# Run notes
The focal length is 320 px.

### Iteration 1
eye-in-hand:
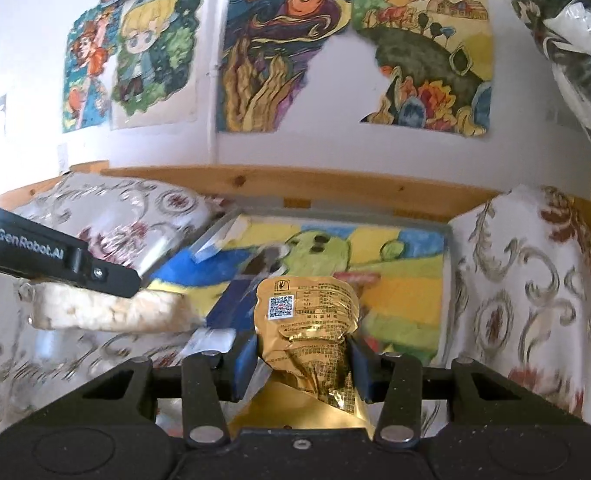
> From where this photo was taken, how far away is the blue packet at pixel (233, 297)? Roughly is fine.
~34 centimeters
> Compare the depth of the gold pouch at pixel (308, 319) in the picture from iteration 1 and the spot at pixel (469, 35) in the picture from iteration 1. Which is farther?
the spot at pixel (469, 35) in the picture from iteration 1

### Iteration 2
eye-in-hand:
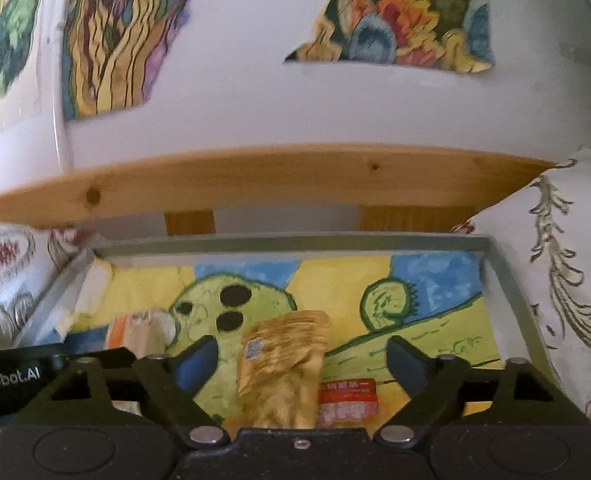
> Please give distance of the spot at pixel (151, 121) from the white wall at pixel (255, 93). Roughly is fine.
~12 centimeters
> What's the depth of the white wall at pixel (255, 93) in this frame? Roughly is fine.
~32 centimeters
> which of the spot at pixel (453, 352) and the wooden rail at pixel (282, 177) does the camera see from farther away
the wooden rail at pixel (282, 177)
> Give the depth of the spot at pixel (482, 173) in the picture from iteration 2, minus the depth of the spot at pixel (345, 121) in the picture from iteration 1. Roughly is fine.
-30 centimeters
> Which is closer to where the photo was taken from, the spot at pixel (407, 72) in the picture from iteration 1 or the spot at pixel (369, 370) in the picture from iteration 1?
the spot at pixel (369, 370) in the picture from iteration 1

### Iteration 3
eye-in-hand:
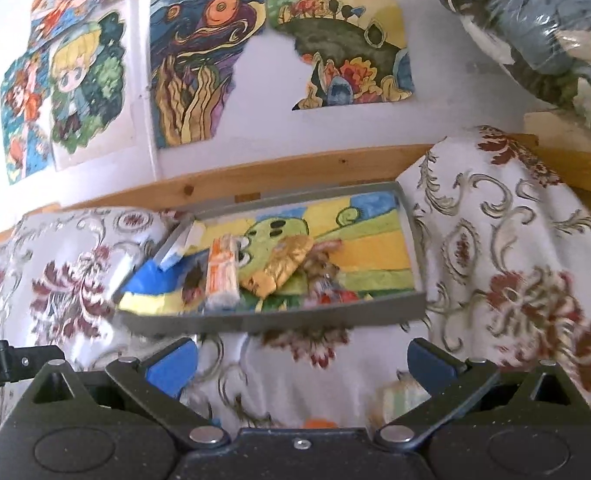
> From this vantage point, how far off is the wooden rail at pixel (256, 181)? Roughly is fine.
~57 centimeters
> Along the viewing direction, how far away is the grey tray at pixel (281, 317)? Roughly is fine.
~29 centimeters
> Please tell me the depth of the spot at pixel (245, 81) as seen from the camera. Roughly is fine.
~58 centimeters
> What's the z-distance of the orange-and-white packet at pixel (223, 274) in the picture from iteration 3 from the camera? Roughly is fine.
~37 centimeters
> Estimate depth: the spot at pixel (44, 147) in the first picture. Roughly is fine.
~80 centimeters
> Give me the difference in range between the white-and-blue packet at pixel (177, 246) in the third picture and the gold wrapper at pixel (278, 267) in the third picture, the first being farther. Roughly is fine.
~12 centimeters
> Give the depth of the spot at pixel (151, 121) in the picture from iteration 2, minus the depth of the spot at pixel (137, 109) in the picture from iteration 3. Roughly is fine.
-27 centimeters
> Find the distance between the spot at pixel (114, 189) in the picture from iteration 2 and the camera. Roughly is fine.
~29 centimeters
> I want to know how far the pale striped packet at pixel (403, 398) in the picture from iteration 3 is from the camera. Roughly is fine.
~21 centimeters
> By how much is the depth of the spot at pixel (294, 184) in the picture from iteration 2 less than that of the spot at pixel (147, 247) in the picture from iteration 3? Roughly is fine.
21 centimeters
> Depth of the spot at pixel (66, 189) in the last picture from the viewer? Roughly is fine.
~66 centimeters
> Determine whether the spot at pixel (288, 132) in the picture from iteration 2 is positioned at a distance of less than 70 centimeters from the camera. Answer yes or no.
yes
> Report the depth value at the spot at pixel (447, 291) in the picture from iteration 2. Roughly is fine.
~20 centimeters
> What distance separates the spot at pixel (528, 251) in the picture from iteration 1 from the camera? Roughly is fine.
~28 centimeters
